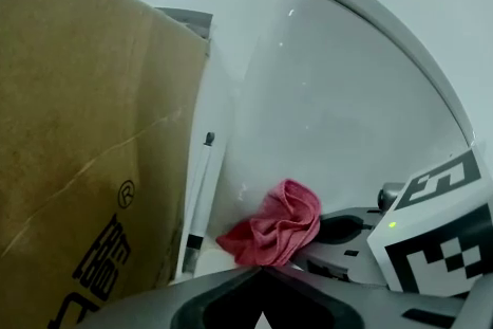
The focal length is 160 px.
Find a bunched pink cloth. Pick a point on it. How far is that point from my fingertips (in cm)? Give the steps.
Where the fingertips would meet: pixel (271, 260), depth ≈ 11.0 cm
Bunched pink cloth: pixel (275, 224), depth ≈ 16.0 cm
Forward = object depth - fingertip depth = 16.0 - 11.0 = 5.0 cm
Right of the fingertips ≈ 0.7 cm
Down from the fingertips ≈ -1.5 cm
Total distance = √(forward² + right² + down²) = √(5.0² + 0.7² + (-1.5)²) = 5.3 cm
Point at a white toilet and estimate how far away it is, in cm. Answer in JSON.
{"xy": [344, 98], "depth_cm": 12.0}
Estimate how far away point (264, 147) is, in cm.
15.0
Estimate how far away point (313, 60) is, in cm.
10.3
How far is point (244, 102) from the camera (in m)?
0.130
